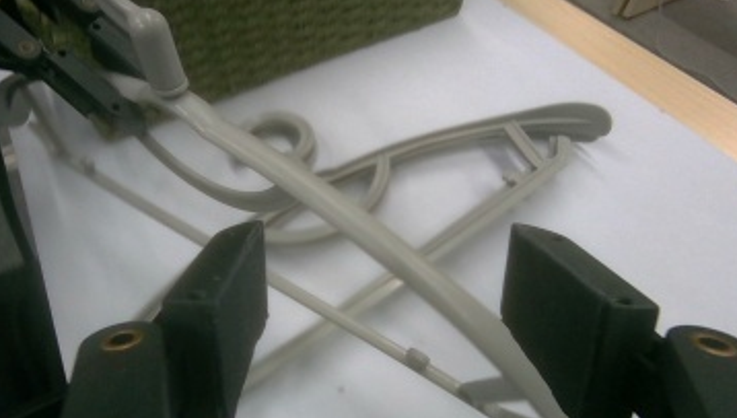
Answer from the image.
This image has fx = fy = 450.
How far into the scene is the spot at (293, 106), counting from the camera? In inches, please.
15.7 in.
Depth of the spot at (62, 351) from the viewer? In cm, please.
26.4 cm.
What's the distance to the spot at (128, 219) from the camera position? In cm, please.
32.3 cm.
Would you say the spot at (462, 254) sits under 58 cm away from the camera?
Yes.
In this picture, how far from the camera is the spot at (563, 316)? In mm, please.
82 mm.
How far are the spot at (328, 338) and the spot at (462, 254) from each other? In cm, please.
11.0 cm.
